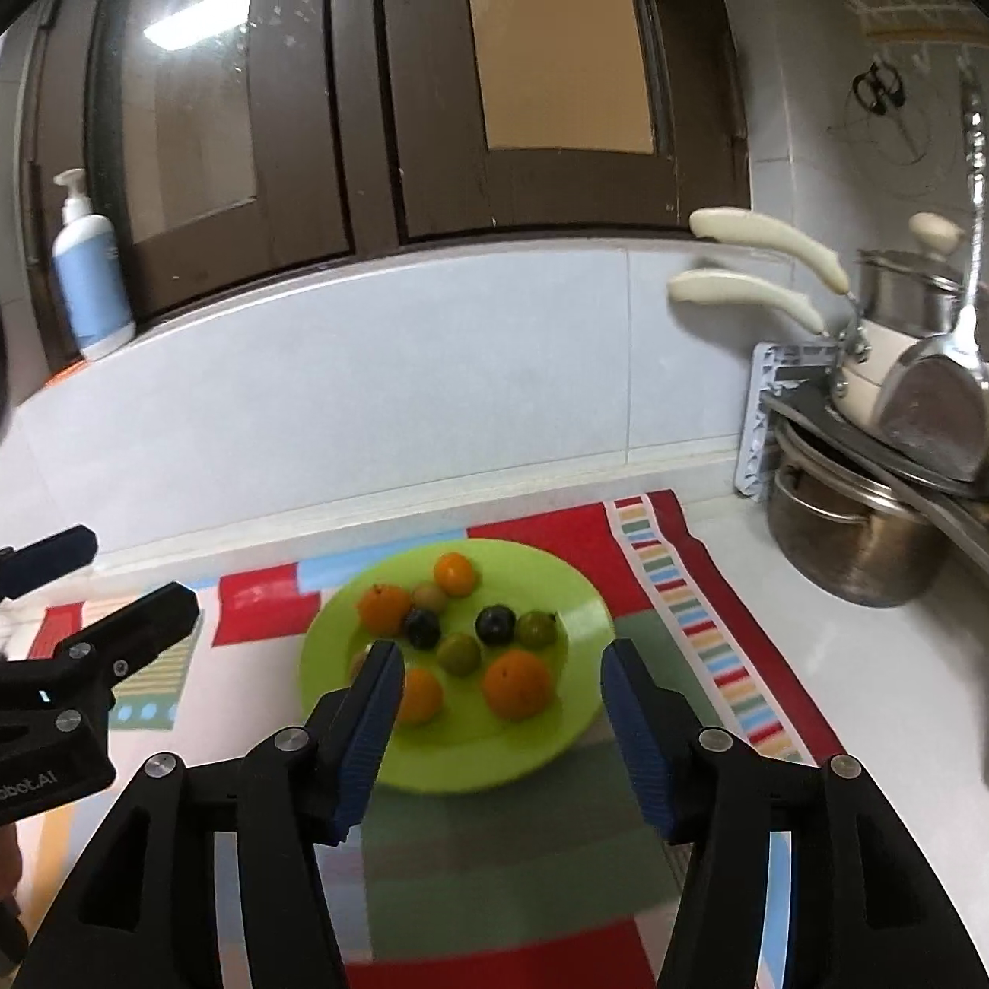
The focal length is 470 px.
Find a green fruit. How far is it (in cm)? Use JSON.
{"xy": [459, 653], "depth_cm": 29.2}
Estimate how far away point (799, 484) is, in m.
0.322
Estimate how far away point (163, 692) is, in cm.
29.2
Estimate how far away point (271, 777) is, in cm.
6.4
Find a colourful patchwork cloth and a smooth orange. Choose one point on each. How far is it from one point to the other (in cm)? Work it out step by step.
Colourful patchwork cloth: at (543, 880), depth ≈ 18.7 cm
Smooth orange: at (518, 688), depth ≈ 25.2 cm
Offset in the image plane ≈ 8.9 cm
Depth offset = 25.2 − 18.7 = 6.5 cm
Total distance = √(offset in the image plane² + depth offset²) = √(8.9² + 6.5²) = 11.0 cm
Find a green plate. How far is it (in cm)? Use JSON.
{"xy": [463, 750], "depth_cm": 24.6}
